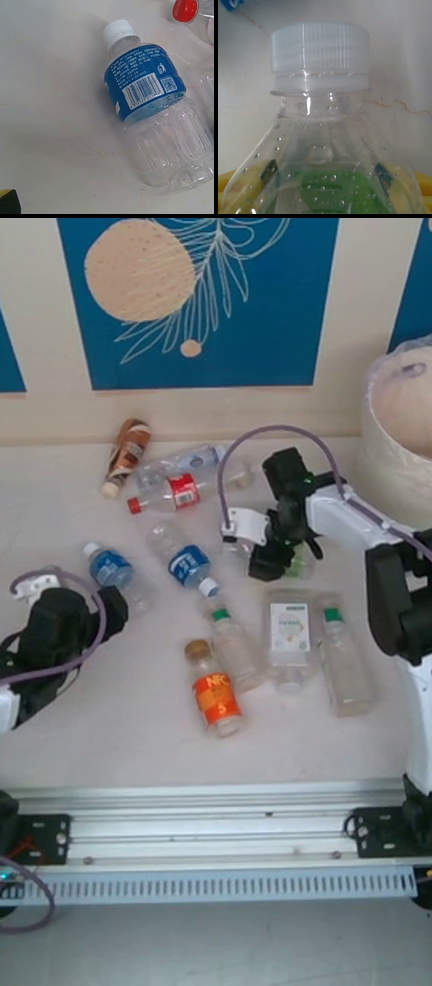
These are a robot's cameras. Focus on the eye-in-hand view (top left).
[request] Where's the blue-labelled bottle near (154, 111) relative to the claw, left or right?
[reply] right
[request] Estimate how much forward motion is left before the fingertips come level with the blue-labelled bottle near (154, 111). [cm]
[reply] 9.4
